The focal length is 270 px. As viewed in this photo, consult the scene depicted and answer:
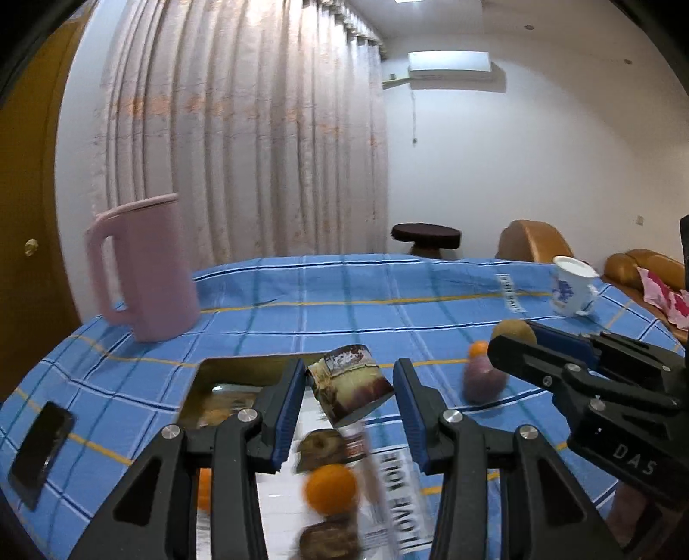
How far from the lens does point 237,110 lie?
95.7 centimetres

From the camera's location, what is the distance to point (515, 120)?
170.6 cm

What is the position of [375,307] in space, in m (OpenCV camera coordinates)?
(0.046, 0.017, 0.426)

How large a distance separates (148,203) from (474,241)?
2661 millimetres

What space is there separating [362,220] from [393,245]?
591mm

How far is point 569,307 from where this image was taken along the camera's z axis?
0.374 m

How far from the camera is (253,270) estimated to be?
462mm

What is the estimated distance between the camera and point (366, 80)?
1.778m

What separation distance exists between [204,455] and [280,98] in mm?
1593

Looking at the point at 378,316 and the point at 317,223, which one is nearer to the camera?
the point at 378,316

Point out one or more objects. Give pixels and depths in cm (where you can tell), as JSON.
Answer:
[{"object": "gold tray", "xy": [241, 366], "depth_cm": 24.5}, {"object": "small printed cake box", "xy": [351, 384], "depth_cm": 10.5}, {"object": "pink jug", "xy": [147, 267], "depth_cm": 29.8}, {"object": "black phone", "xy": [41, 452]}]

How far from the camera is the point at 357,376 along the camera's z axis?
0.107m

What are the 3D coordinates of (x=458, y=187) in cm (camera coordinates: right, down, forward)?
(109.6, -107.7, 227.6)

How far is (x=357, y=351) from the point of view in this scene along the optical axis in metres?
0.116

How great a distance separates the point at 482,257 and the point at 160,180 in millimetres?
2649

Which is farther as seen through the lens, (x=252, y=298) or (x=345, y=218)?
(x=345, y=218)

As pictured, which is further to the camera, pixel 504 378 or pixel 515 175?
pixel 515 175

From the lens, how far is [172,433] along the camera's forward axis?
0.204 feet
